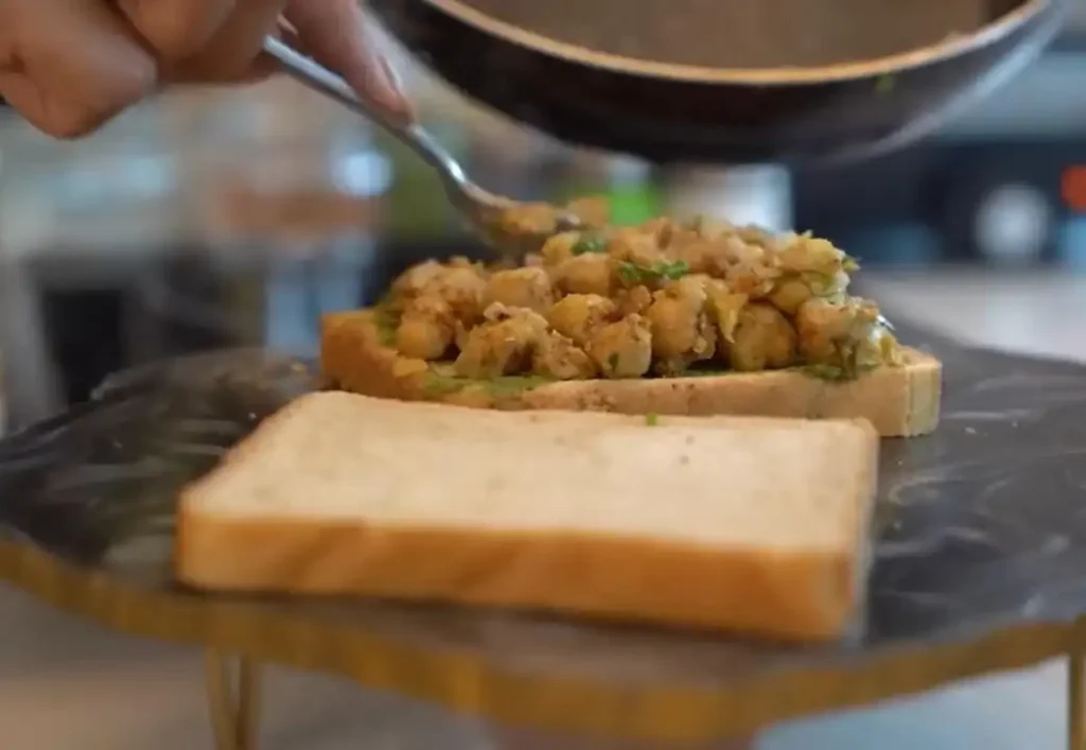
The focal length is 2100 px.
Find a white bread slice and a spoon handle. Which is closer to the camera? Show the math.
White bread slice: at (545, 512), depth ≈ 30.2 cm
Spoon handle: at (366, 110), depth ≈ 46.7 cm
Compare the depths: 30.2 < 46.7
Answer: white bread slice
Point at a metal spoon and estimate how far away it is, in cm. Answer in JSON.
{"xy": [432, 153], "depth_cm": 48.9}
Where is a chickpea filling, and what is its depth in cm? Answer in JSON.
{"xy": [644, 308], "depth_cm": 38.2}
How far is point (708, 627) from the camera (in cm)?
28.5
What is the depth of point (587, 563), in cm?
29.0
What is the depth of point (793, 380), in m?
0.380
